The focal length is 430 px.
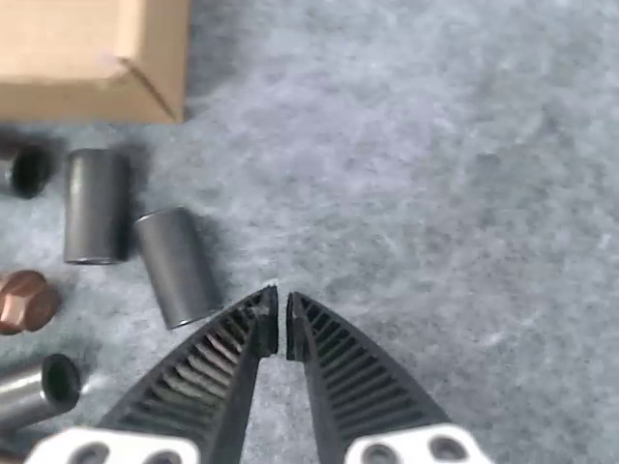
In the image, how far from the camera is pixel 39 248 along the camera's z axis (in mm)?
147

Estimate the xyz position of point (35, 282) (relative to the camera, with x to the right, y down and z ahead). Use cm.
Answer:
(-8.8, 1.5, 13.5)

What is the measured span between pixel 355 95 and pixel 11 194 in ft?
0.38

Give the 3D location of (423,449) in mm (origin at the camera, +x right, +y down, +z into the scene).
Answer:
(17, 36, 73)

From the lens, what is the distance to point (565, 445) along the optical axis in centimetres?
12.8

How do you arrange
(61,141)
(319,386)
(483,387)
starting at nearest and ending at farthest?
(319,386) < (483,387) < (61,141)

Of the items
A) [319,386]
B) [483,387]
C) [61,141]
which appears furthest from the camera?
[61,141]

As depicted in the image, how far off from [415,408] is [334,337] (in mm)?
29

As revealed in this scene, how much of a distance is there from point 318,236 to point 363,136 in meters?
0.04

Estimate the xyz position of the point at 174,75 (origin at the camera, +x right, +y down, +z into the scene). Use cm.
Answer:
(-4.5, -4.8, 13.5)

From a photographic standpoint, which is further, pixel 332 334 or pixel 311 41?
pixel 311 41

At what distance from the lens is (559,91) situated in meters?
0.14

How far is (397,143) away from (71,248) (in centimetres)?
10.6

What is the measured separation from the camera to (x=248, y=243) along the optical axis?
14.4 centimetres

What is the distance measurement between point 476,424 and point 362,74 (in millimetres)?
117

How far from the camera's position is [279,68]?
0.497ft

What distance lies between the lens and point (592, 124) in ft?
0.46

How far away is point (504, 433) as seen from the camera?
0.13 metres

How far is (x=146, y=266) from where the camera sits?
13.2 cm

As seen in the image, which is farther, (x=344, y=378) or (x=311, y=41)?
(x=311, y=41)

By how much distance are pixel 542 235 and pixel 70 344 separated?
15.5cm

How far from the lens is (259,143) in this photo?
0.487 ft
